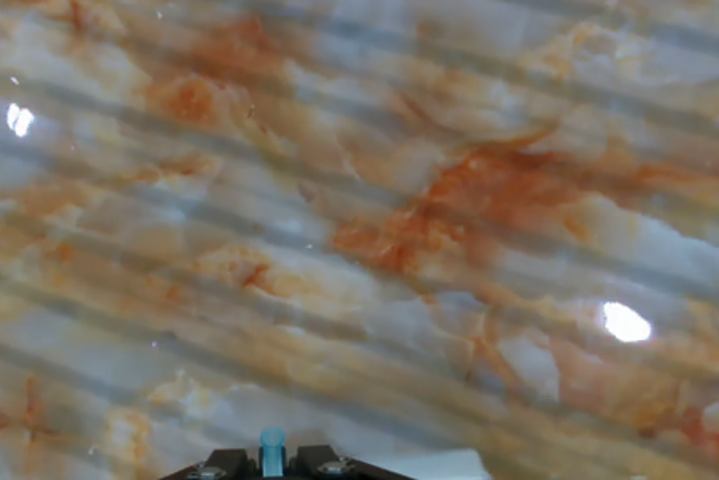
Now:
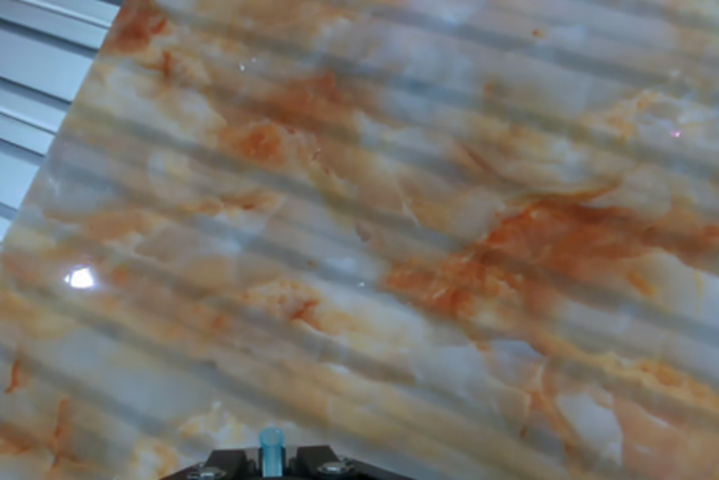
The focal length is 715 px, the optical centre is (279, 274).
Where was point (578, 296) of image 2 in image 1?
[517, 244]
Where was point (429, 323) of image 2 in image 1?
[377, 281]
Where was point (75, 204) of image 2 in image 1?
[5, 178]
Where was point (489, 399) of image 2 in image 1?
[437, 349]
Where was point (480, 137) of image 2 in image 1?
[416, 83]
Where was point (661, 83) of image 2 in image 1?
[597, 14]
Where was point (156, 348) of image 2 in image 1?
[113, 323]
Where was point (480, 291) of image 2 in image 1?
[423, 246]
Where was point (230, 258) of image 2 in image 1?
[176, 227]
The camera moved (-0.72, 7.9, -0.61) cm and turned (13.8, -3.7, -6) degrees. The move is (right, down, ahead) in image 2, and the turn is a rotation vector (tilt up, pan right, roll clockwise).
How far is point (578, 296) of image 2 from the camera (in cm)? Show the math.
Match in image 1: (517, 244)
Lens distortion: small
With the camera's turn undone = (517, 244) rotated by (-13.8, 3.7, 6) degrees = (569, 448)
Disparity in y = 448 − 296 = 152 px
Pixels from centre = 448 − 274 = 174 px
Depth = (focal length × move down − pixels from centre × move ahead) ÷ disparity = (715 × 7.9 − 174 × (-0.61)) ÷ 152 = (5648.5 − (-106.14)) ÷ 152 = 5754.64 ÷ 152 = 37.9 cm
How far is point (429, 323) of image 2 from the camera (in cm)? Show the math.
Match in image 1: (377, 281)
Lens distortion: small
With the camera's turn undone = (377, 281) rotated by (-13.8, 3.7, 6) degrees = (418, 471)
Disparity in y = 471 − 323 = 148 px
Pixels from centre = 471 − 274 = 197 px
Depth = (focal length × move down − pixels from centre × move ahead) ÷ disparity = (715 × 7.9 − 197 × (-0.61)) ÷ 148 = (5648.5 − (-120.17)) ÷ 148 = 5768.67 ÷ 148 = 39.0 cm
